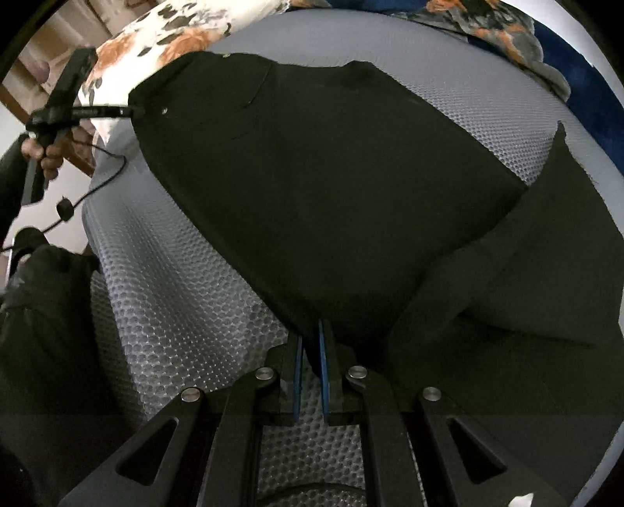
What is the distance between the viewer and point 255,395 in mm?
66

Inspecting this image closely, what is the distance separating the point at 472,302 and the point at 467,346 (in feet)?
0.082

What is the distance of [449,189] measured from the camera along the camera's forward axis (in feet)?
0.449

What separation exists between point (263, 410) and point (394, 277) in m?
0.094

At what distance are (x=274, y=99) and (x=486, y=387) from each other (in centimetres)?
27.6

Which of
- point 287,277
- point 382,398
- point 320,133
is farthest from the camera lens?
point 320,133

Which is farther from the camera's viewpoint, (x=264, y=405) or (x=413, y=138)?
(x=413, y=138)

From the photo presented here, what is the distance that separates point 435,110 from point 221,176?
0.189 m

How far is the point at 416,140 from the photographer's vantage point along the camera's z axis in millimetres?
151

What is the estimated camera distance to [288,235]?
0.141 m

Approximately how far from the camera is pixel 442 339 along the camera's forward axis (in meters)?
0.112

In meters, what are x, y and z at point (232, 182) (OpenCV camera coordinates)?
(-0.056, -0.057, 0.157)

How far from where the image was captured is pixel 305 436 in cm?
9.4

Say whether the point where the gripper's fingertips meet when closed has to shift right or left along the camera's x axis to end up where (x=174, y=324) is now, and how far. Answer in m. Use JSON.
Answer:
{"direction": "left", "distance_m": 0.077}

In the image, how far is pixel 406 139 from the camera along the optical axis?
0.153 metres

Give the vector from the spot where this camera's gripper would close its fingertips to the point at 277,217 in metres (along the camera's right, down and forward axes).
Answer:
(-0.022, -0.065, 0.016)

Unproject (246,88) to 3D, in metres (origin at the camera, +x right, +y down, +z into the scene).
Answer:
(-0.068, -0.183, 0.196)

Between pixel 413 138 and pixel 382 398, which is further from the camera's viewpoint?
pixel 413 138

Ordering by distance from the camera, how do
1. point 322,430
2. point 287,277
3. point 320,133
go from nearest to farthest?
point 322,430
point 287,277
point 320,133

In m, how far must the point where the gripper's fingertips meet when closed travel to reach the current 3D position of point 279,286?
0.031

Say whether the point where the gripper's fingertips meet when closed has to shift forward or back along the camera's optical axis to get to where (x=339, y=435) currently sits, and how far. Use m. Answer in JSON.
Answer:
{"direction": "back", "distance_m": 0.035}

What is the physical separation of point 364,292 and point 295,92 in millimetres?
192

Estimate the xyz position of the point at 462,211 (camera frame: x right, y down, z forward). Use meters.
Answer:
(0.097, -0.034, 0.132)

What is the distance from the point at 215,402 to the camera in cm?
6.4

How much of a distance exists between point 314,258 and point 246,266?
0.131 feet

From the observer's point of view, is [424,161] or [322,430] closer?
[322,430]

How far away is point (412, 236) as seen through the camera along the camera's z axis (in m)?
0.131
